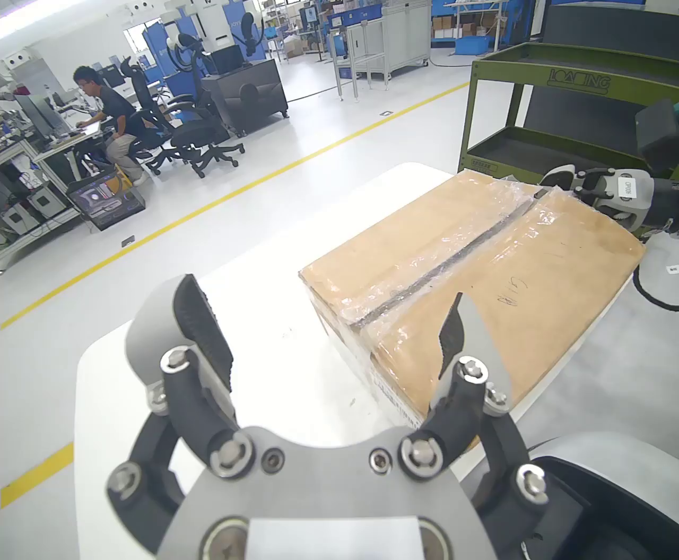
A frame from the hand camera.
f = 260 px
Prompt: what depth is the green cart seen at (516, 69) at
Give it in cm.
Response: 70.9 cm

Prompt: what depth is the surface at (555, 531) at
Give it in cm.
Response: 44.4 cm

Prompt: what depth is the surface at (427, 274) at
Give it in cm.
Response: 25.9 cm

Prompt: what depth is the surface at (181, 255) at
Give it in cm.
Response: 177.9 cm

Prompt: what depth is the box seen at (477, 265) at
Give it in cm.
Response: 24.7 cm

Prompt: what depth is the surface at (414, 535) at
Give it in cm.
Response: 4.7 cm

